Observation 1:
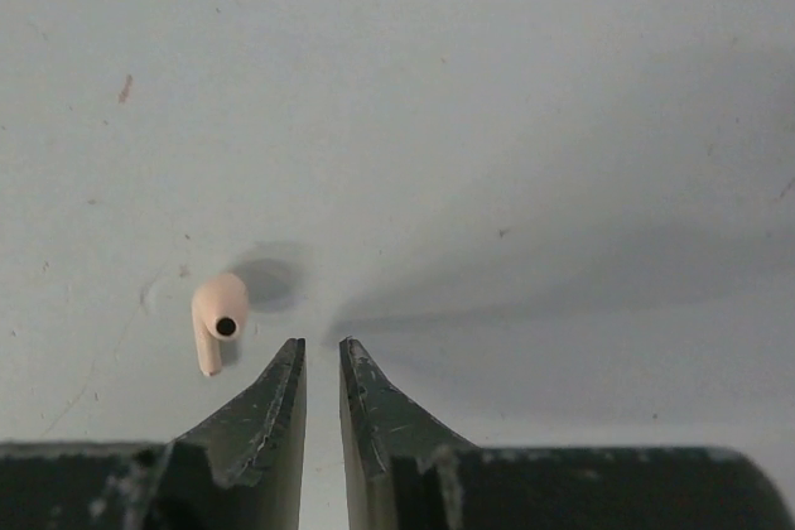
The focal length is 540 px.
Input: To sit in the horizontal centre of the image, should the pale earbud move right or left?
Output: right
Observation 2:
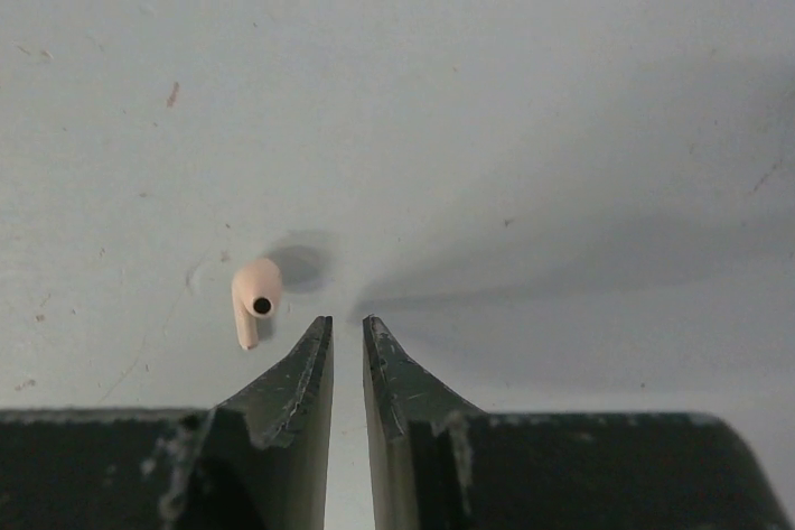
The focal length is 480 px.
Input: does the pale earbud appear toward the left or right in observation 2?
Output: left
